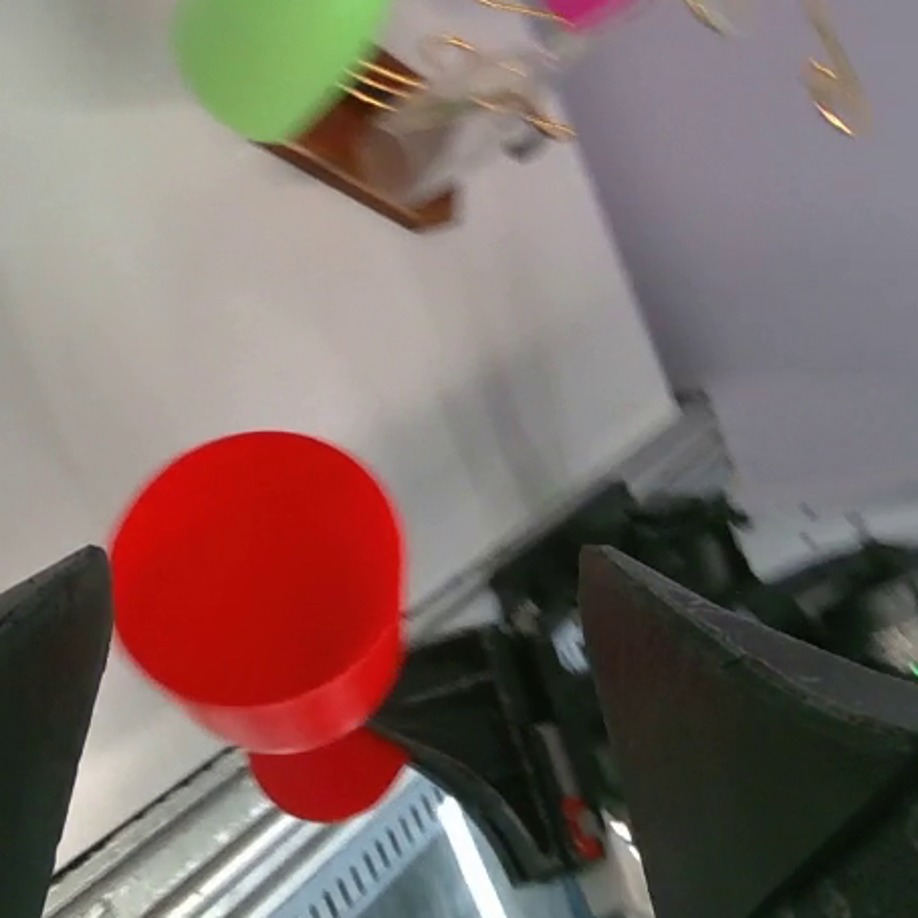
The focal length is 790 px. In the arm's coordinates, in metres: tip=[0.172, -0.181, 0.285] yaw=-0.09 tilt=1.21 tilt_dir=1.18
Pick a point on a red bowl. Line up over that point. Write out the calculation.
Red bowl: at (257, 555)
Spot straight below the gripper: (160, 590)
Offset right in the picture ≈ 0.024 m
Offset up in the picture ≈ 0.009 m
Picture right, in the arm's axes = (cos(yaw), sin(yaw)) = (cos(-0.09), sin(-0.09)) = (0.996, -0.090)
Picture up, in the arm's axes = (-sin(yaw), cos(yaw)) = (0.090, 0.996)
Move = offset right × picture right + offset up × picture up = 0.024 × (0.996, -0.090) + 0.009 × (0.090, 0.996) = (0.025, 0.007) m
Target = tip + move = (0.172, -0.181) + (0.025, 0.007) = (0.197, -0.174) m
Distance to move = √(0.025² + 0.007²) = 0.026 m
Lined up to begin with (within 0.02 m)? 0.026 ≥ 0.02, so no
